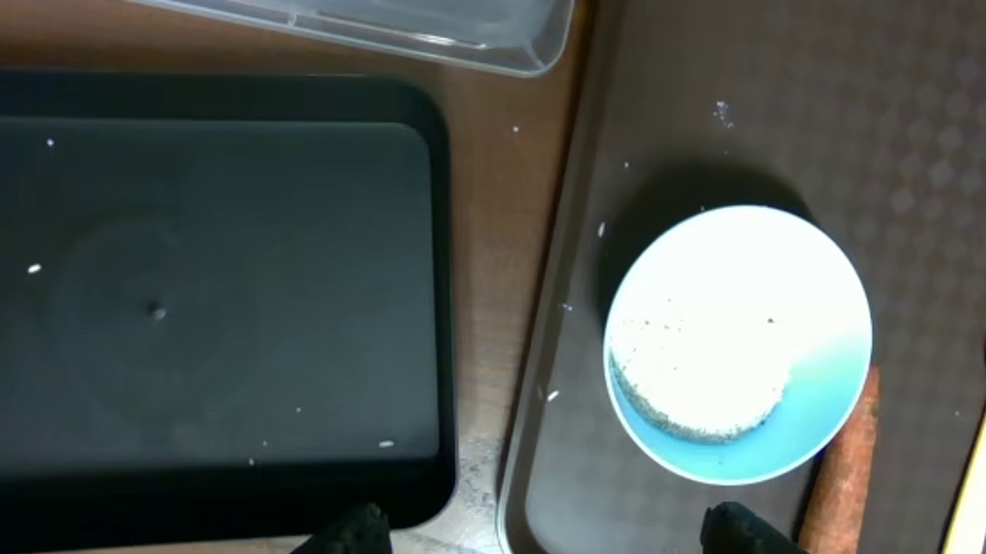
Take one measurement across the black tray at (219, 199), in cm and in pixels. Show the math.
Actual size ~ 20.6 cm
Edges: (207, 76), (207, 538)
Size in the image = 538 - 76 = 462 px
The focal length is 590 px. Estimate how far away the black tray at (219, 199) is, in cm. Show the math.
Depth = focal length * actual size / size in the image = 590 * 20.6 / 462 = 26.3 cm
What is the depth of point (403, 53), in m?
0.259
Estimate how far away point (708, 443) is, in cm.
28.2
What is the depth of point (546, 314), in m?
0.282
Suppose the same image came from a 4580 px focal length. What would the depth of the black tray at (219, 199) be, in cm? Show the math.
Depth = focal length * actual size / size in the image = 4580 * 20.6 / 462 = 204.2 cm
